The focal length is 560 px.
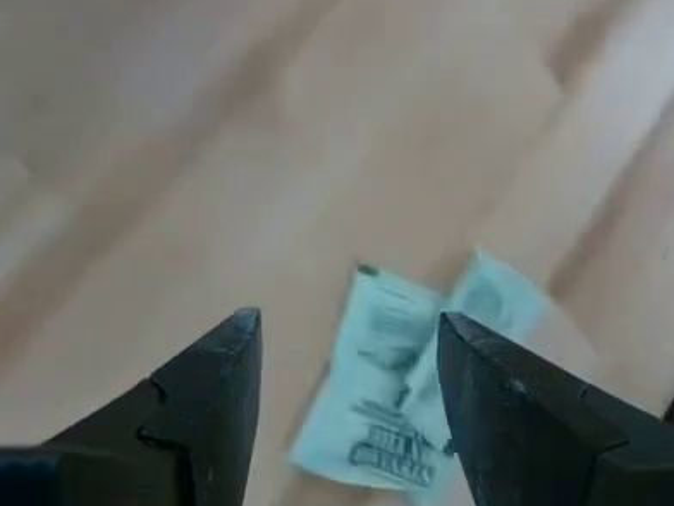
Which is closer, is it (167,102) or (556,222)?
(167,102)

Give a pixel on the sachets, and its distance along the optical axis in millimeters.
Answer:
(380, 394), 171 millimeters

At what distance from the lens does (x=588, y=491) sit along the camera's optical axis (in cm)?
6.3

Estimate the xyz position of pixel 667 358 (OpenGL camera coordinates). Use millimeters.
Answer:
(142, -45, -247)

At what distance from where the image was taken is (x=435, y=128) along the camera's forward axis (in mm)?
179

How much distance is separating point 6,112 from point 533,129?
0.17 metres

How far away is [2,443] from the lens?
12.6 centimetres

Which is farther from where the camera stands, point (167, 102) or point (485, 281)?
point (485, 281)

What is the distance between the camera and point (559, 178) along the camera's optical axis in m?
0.21

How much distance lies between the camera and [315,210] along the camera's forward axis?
161mm

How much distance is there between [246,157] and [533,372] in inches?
3.82

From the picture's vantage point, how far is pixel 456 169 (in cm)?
18.4

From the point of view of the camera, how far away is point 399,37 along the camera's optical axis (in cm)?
17.1

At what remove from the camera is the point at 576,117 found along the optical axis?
210mm

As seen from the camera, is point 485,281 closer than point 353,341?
No

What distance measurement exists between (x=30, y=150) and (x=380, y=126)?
0.317 feet

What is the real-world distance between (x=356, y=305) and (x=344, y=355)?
0.60 inches

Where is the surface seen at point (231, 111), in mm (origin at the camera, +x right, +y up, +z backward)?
(-28, 38, -147)
